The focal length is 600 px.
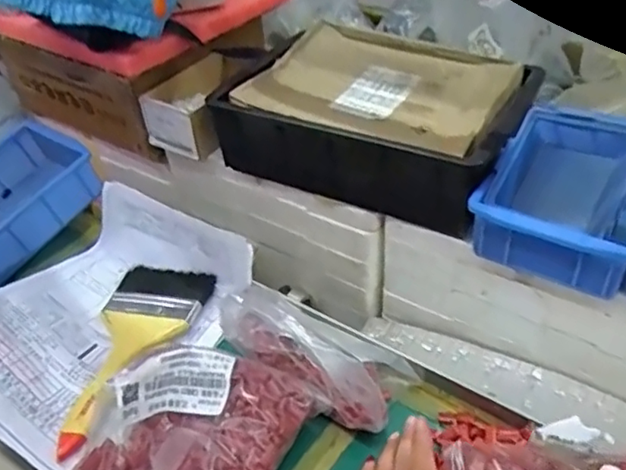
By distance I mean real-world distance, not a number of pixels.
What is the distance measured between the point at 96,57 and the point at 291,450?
1.486 ft

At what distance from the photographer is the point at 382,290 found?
65.0 centimetres

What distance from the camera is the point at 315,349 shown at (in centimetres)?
47.6

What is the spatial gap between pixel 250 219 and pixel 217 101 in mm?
148

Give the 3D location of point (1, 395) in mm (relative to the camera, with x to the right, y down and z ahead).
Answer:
(-262, 135, 502)

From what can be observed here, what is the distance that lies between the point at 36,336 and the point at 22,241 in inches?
5.60

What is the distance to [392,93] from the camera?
0.60m

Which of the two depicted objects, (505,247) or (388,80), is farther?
(388,80)

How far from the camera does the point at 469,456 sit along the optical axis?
1.400ft

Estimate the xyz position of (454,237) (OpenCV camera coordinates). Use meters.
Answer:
(0.128, 0.002, 0.541)

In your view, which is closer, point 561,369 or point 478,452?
point 478,452

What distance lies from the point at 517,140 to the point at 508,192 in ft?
0.15

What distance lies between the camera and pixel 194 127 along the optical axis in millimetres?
642

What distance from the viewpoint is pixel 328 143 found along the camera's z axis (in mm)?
549

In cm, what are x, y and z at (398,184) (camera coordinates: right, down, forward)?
(7.6, -4.5, 53.3)

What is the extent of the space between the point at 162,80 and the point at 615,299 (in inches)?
20.40

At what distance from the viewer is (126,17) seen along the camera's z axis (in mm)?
569

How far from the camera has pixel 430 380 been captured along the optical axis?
0.51m

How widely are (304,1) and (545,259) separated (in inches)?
21.85

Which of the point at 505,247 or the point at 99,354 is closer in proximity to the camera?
the point at 505,247

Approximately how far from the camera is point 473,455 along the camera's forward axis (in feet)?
1.40

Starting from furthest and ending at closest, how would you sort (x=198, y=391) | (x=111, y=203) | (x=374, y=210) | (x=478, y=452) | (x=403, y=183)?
(x=111, y=203)
(x=374, y=210)
(x=403, y=183)
(x=198, y=391)
(x=478, y=452)

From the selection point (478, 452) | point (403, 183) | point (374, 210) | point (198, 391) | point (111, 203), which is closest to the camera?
point (478, 452)
